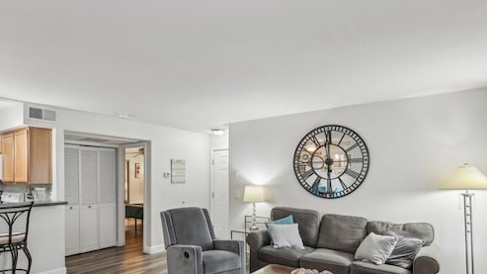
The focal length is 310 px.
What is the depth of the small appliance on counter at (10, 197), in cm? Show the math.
Opposite edges: (0, 197), (23, 197)
Physical size ≈ 38.5 cm
Size in the image = 23 - 0 = 23 px
Depth = focal length × physical size / size in the image = 310 × 38.5 / 23 = 518.9 cm
